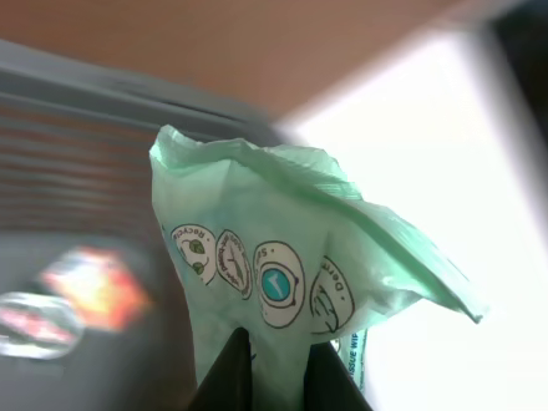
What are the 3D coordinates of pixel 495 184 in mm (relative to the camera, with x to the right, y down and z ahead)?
(277, -26, 505)

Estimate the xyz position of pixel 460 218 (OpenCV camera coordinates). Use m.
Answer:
(0.247, 0.017, 0.536)

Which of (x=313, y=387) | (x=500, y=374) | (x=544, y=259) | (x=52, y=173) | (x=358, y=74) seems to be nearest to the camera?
(x=313, y=387)

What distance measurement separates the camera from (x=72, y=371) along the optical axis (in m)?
0.379

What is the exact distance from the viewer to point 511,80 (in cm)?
58.8

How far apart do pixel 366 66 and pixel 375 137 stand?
0.345 feet

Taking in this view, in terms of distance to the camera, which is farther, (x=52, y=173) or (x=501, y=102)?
(x=501, y=102)

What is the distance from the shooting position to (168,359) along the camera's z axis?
0.441 m

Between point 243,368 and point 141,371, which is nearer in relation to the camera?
point 243,368

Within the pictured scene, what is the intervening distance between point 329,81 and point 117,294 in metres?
0.415

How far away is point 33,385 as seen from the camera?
0.355 meters

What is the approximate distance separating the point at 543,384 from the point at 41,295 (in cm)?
56.3

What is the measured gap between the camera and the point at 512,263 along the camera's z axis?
0.495 m

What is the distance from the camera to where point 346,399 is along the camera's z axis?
6.1 cm

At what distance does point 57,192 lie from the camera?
1.249 ft

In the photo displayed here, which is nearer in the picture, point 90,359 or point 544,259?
point 90,359

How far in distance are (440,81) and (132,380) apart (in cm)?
52.6

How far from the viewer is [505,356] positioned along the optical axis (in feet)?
1.653

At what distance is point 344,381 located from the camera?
0.067 metres

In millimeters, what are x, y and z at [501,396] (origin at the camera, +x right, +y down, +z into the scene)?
(289, 243, 509)

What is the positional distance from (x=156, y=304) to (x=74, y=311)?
0.287 ft

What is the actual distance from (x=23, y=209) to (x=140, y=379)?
204mm

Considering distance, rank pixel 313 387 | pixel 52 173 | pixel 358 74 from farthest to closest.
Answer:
pixel 358 74 > pixel 52 173 > pixel 313 387
